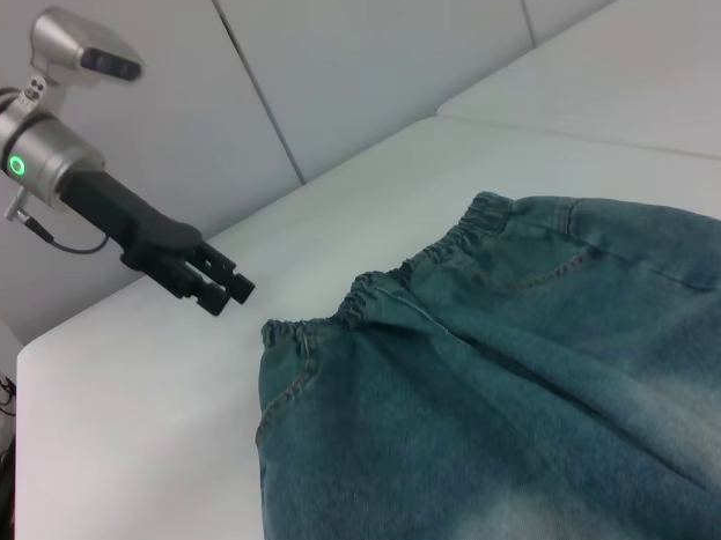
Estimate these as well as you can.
### which one closer to camera, pixel 468,503 or pixel 682,288?
pixel 468,503

### which one closer to camera, pixel 405,500 or pixel 182,409?
pixel 405,500

### which one closer to camera, pixel 463,386 or pixel 260,94?
pixel 463,386

